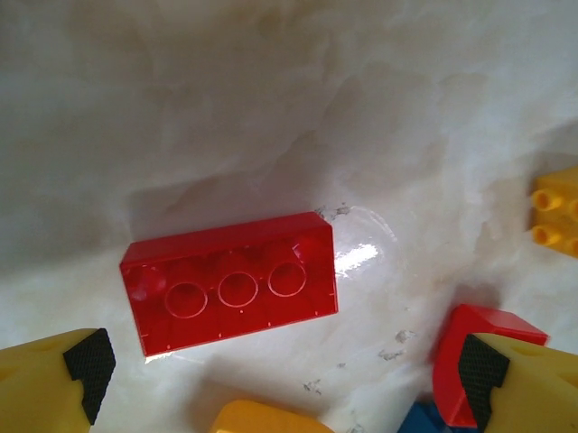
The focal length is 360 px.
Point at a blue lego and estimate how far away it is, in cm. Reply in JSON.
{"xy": [422, 419], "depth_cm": 16.3}
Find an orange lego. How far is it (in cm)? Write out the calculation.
Position in the image: (554, 198)
Opposite edges: (554, 172), (554, 249)
Apparent span = 249 − 172 = 77 px
Actual span ≈ 3.3 cm
Distance from the camera = focal length × actual span / apparent span = 360 × 3.3 / 77 = 15.4 cm
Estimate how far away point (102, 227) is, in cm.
11.7
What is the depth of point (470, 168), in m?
0.143
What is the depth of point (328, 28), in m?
0.116
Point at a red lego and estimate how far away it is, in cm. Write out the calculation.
Position in the image: (213, 284)
Opposite edges: (130, 301), (333, 256)
Apparent span = √((333 − 130)² + (301 − 256)²) = 208 px
Actual span ≈ 6.3 cm
Distance from the camera = focal length × actual span / apparent span = 360 × 6.3 / 208 = 10.9 cm
